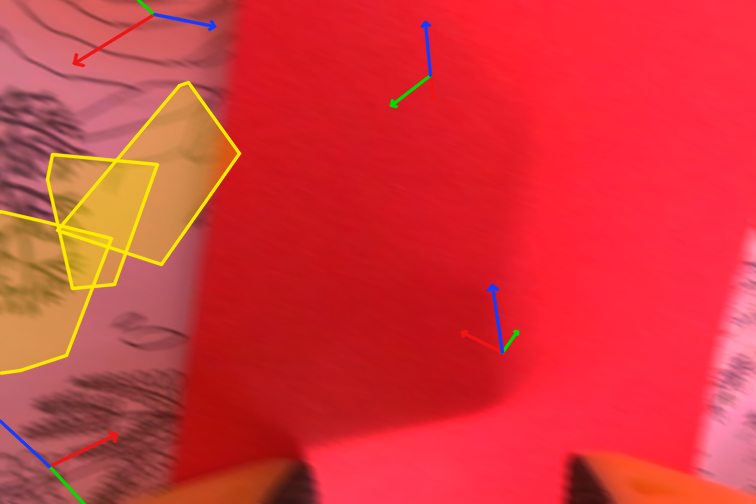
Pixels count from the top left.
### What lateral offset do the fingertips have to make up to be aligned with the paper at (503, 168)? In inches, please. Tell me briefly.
Estimate: 0.4 in right.

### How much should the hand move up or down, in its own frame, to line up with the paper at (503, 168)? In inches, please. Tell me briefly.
A correction of 1.6 in up.

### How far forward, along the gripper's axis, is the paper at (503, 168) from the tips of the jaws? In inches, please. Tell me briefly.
0.6 in along the approach axis.

